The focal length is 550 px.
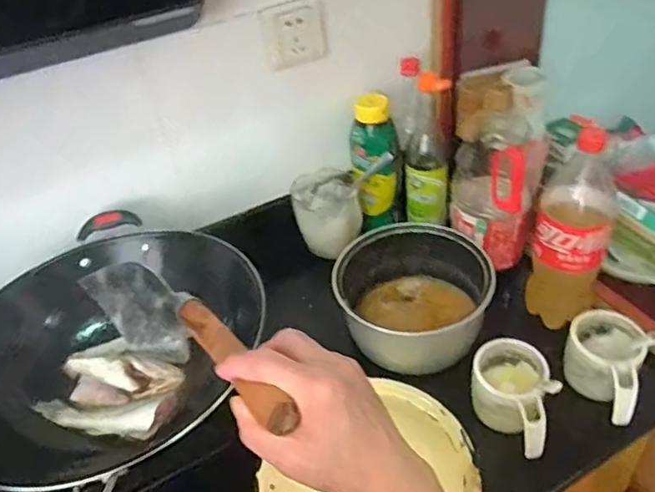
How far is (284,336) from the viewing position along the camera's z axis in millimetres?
373

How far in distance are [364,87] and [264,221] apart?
12.65 inches

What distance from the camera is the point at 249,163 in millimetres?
842

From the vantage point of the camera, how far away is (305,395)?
330 mm

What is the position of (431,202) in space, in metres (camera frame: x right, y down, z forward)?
(0.162, -0.068, 0.848)

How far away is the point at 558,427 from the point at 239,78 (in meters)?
0.644

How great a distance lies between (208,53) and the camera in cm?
75.4

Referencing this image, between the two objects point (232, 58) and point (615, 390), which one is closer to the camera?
point (615, 390)

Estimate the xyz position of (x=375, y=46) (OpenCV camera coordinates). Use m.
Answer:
(0.072, -0.301, 0.824)

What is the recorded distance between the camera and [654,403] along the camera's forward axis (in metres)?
0.666

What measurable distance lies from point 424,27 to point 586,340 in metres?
0.509

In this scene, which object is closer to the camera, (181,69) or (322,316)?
(181,69)

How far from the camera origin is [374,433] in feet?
1.083

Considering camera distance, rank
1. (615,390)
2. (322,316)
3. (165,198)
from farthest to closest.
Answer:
(322,316), (165,198), (615,390)

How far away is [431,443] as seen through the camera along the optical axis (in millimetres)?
653

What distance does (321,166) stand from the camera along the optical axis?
2.965ft

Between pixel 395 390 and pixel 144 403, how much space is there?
1.009 feet

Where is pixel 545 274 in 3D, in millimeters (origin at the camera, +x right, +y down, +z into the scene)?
(302, 39, 751)

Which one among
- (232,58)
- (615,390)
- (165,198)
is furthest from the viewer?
(165,198)

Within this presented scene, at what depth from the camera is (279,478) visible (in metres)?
0.620

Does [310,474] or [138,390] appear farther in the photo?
[138,390]

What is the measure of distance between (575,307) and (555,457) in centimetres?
19.9

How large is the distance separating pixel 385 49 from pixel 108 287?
0.532m
